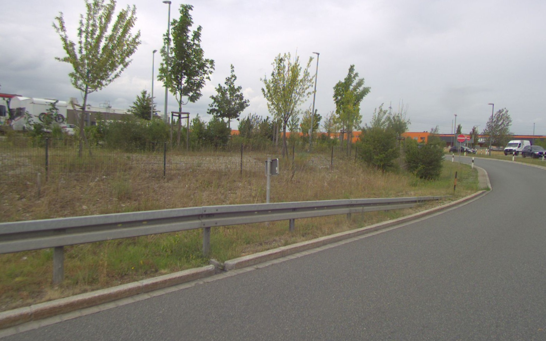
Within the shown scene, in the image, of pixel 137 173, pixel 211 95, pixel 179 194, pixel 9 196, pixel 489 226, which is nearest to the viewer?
pixel 9 196

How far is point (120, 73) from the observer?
10.8 metres

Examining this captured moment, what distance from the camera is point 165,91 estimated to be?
65.0ft

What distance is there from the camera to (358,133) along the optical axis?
21.7 metres

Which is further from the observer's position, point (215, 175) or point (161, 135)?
point (161, 135)

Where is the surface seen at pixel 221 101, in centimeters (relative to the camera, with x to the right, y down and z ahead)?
(-377, -486, 2649)

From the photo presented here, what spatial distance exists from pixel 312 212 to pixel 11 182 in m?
6.97

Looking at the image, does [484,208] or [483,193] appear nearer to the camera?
[484,208]

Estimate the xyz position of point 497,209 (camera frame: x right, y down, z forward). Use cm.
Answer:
(676, 113, 1116)

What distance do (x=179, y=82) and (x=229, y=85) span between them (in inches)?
465

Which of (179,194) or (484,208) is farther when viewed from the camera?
(484,208)

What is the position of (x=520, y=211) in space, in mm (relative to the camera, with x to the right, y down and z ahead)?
(7083, 1134, 10624)

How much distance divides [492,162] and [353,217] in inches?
1503

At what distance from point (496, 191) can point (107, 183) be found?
1600cm

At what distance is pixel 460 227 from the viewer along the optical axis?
8229 millimetres

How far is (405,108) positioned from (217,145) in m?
17.3

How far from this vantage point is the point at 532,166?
34.1m

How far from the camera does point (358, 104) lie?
26.7 meters

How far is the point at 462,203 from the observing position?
12409mm

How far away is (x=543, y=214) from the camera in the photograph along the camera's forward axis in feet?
33.6

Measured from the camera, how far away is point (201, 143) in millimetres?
20269

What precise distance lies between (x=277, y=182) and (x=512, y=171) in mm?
24980

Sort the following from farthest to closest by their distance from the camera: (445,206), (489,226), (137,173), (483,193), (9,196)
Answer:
(483,193), (445,206), (137,173), (489,226), (9,196)
